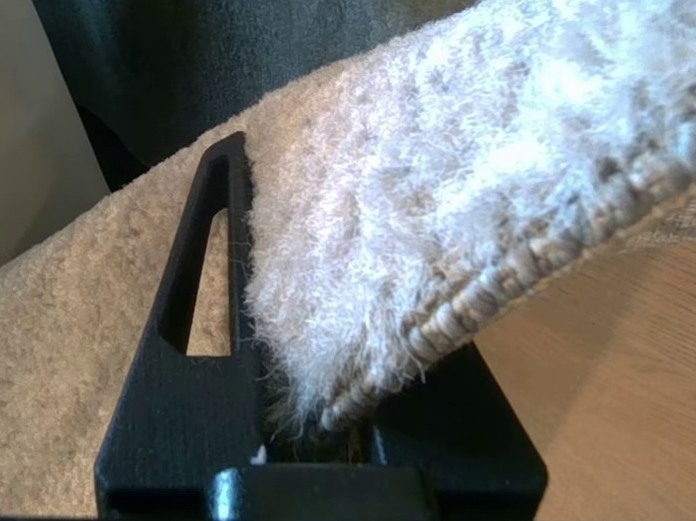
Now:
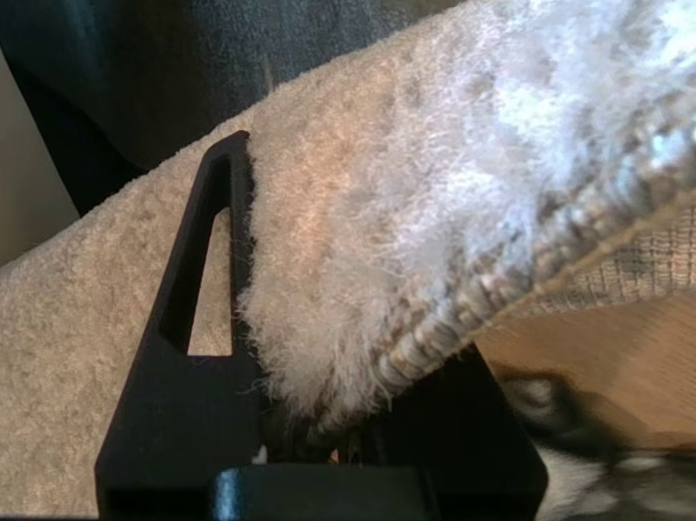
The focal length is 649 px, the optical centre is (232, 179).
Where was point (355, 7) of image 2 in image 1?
[359, 8]
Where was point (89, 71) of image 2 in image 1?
[105, 77]
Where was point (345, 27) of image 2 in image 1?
[348, 27]
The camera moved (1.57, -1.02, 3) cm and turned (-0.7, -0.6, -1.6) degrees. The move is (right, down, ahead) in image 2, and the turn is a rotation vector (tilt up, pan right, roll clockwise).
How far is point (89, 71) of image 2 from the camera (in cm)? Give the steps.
In image 1: (105, 77)
Lens distortion: small
With the camera's turn undone = (105, 77) rotated by (0.7, 0.6, 1.6) degrees = (115, 66)
Parallax in x = 115 - 89 = 26 px
Pixels from centre = 115 - 232 = -117 px
Depth = (focal length * move right - pixels from centre * move ahead) / parallax = (649 * 1.57 - (-117) * 3) / 26 = (1018.93 - (-351)) / 26 = 1369.93 / 26 = 52.7 cm
